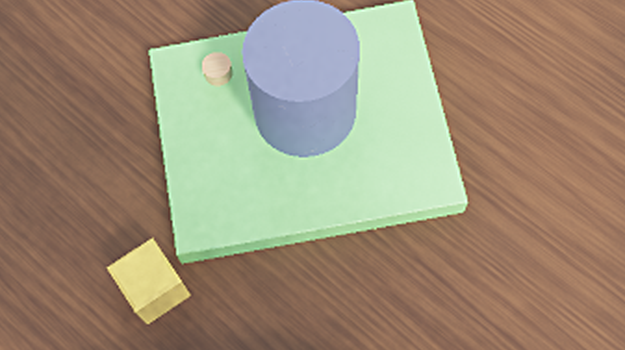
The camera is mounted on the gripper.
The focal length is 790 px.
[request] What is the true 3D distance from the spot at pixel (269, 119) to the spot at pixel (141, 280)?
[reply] 79 mm
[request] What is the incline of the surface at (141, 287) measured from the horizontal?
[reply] 1°
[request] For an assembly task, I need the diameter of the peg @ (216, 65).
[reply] 12 mm
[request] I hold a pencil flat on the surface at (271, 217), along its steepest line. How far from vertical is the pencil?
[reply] 90°
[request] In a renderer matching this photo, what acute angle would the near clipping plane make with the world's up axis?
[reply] 66°
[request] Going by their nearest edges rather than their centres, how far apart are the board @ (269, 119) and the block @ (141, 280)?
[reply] 4 mm
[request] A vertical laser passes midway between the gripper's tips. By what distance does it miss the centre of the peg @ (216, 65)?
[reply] 170 mm
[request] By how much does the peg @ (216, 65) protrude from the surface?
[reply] 7 mm
